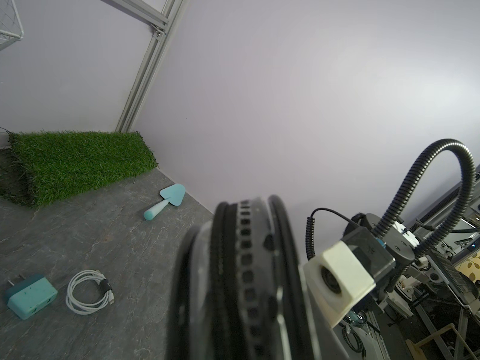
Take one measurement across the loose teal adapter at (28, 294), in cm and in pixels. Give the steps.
True size ≈ 5.0 cm
Edge pixels: (19, 282), (40, 310)
Apparent size = √((40 − 19)² + (310 − 282)²) = 35 px
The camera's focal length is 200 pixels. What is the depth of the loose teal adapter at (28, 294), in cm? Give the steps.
Distance = focal length × true size / apparent size = 200 × 5.0 / 35 = 28.6 cm
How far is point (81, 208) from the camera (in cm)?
46.7
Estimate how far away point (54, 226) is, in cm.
40.8
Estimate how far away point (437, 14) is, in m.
0.54
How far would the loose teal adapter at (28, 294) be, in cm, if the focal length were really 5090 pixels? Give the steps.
Distance = focal length × true size / apparent size = 5090 × 5.0 / 35 = 727.1 cm
